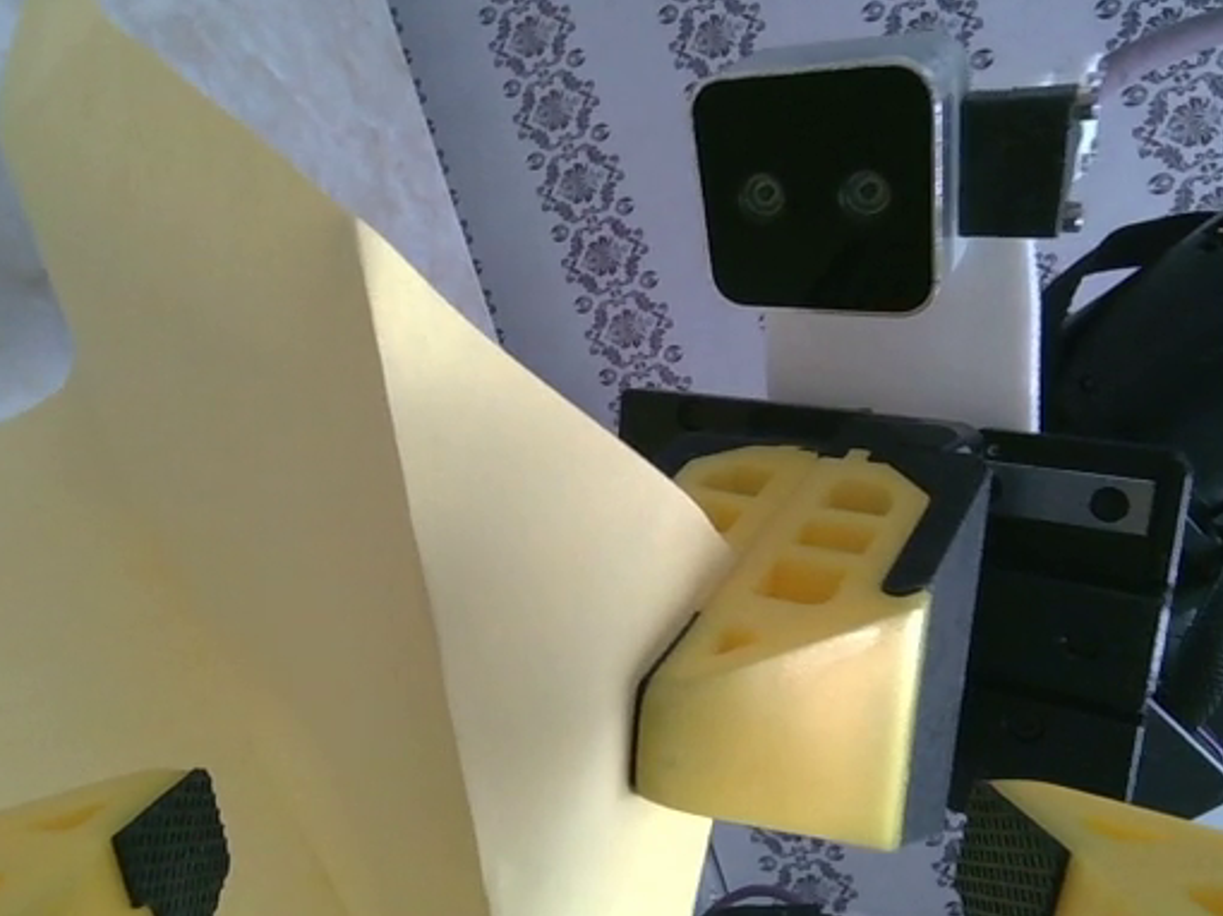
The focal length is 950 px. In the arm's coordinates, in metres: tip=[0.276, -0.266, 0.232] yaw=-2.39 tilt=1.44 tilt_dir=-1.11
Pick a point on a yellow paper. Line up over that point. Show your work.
Yellow paper: at (416, 547)
Spot straight below the gripper: (464, 848)
Gap right in the image: about -0.023 m
Gap up in the image: about 0.023 m
Image right, in the arm's axes = (cos(yaw), sin(yaw)) = (cos(-2.39), sin(-2.39)) = (-0.731, -0.683)
Image up, in the arm's axes = (-sin(yaw), cos(yaw)) = (0.683, -0.731)
Move = gap right * image right + gap up * image up = -0.023 * (-0.731, -0.683) + 0.023 * (0.683, -0.731) = (0.033, -0.001) m
Target = tip + move = (0.276, -0.266) + (0.033, -0.001) = (0.309, -0.267) m
Length of the move = sqrt(0.033^2 + (-0.001)^2) = 0.033 m
Already lined up (within 0.02 m)? 0.033 >= 0.02, so no
